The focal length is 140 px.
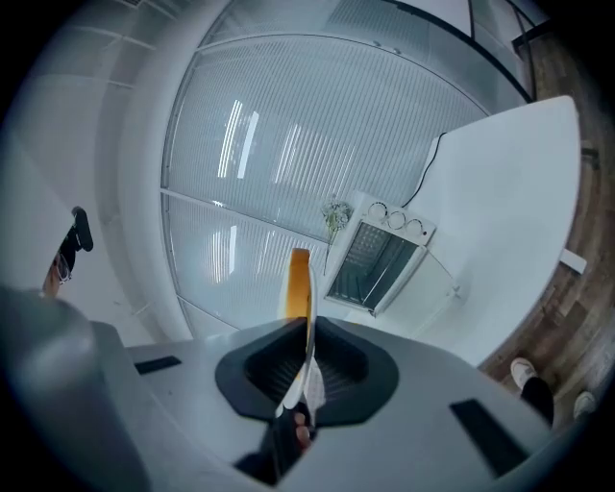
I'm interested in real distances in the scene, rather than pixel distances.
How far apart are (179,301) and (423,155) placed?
2.541 metres

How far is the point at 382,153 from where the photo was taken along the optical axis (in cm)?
56.0

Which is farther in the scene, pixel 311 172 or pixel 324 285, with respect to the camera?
pixel 311 172

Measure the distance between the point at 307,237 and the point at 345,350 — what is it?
2.325 ft

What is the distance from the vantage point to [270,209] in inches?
29.52

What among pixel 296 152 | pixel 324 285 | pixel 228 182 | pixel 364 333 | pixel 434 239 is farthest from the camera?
pixel 228 182

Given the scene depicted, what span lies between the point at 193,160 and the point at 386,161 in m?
1.119

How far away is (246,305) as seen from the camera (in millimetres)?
1071

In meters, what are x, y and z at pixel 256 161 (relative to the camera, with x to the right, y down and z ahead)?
(-0.274, -0.429, 0.668)

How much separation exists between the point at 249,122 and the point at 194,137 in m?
0.422

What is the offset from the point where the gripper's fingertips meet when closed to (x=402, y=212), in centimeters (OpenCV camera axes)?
(27.6, -14.5, 26.7)

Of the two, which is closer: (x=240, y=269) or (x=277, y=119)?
(x=277, y=119)

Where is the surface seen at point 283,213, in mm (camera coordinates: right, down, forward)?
(-132, -163, 747)

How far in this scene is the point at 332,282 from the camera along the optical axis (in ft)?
1.707

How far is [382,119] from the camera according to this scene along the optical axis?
19.55 inches

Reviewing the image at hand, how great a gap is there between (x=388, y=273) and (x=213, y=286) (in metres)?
1.268

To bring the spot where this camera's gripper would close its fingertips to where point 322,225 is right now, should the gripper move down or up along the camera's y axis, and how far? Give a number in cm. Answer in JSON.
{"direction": "up", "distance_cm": 15.3}

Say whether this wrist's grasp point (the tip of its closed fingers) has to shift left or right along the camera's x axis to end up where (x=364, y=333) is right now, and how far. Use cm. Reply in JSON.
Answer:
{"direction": "right", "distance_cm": 3.8}

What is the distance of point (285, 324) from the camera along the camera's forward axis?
0.088 metres

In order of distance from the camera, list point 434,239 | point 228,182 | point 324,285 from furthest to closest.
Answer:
point 228,182 → point 324,285 → point 434,239

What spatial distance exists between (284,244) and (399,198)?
643 millimetres

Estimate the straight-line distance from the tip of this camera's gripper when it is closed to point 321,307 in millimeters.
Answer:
903

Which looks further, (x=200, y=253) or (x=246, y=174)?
(x=200, y=253)

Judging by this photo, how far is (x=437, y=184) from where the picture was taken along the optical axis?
0.418 m

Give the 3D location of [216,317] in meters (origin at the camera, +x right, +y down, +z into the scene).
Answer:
(-0.953, 0.753, 1.260)

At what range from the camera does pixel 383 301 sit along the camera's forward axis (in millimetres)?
516

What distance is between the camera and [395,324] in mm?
420
